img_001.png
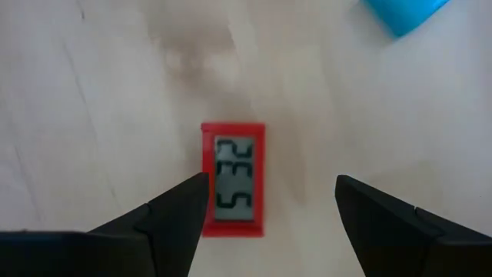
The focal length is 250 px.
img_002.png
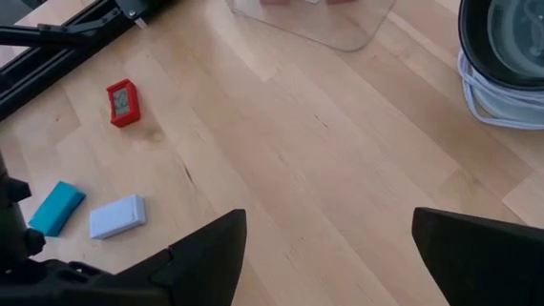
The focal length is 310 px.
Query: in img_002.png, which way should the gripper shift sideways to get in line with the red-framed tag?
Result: left
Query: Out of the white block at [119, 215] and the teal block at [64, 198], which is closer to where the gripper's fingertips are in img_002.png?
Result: the white block
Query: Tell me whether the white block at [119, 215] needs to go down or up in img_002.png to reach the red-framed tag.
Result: up
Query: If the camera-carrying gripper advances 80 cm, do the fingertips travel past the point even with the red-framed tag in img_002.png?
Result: yes
